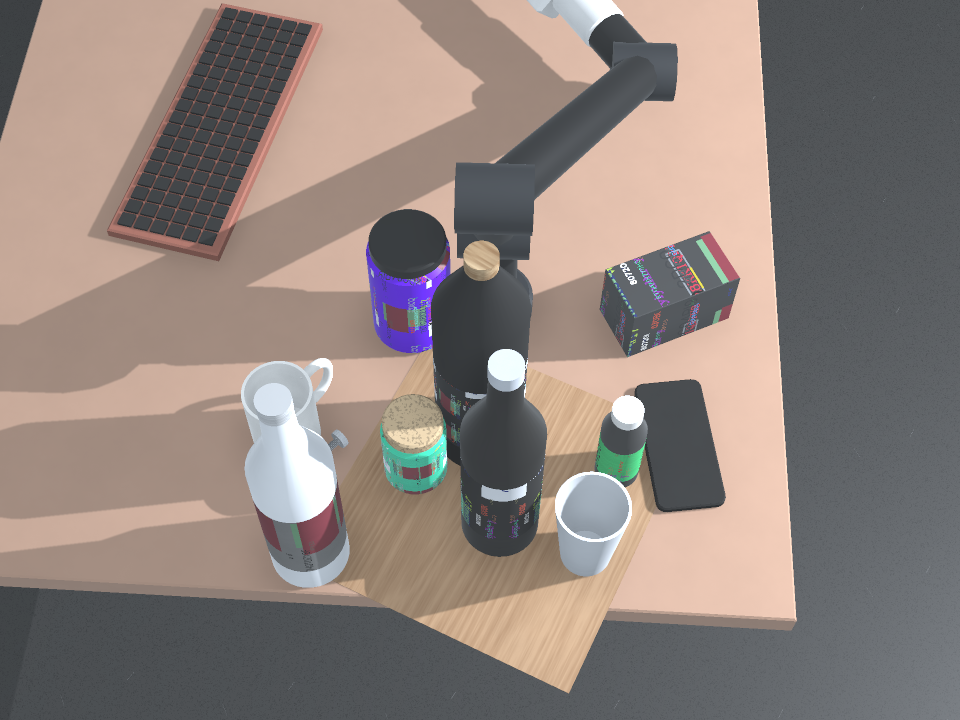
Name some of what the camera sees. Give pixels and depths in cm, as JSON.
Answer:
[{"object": "bottle", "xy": [296, 493], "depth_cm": 116.8}]

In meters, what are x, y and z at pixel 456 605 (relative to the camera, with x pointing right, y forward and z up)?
(-0.022, 1.325, -0.234)

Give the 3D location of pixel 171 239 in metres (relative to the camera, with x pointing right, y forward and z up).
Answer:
(-0.338, 1.526, 0.132)

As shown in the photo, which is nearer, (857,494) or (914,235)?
(857,494)

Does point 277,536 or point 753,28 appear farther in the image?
point 753,28

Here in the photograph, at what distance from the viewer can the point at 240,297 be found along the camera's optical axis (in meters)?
1.505

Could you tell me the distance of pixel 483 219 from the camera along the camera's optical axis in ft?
4.070

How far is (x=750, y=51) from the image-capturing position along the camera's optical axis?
5.553ft

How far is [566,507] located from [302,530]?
252 millimetres

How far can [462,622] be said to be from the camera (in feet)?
4.319

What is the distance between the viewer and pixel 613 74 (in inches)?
58.91

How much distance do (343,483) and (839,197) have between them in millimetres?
1508

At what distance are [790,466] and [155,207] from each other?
120.8cm

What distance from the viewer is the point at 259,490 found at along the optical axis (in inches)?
46.21

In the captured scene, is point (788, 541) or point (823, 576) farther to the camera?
point (823, 576)

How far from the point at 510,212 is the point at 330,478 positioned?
283mm

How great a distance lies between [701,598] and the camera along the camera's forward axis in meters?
1.331

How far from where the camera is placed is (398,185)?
1.584 meters
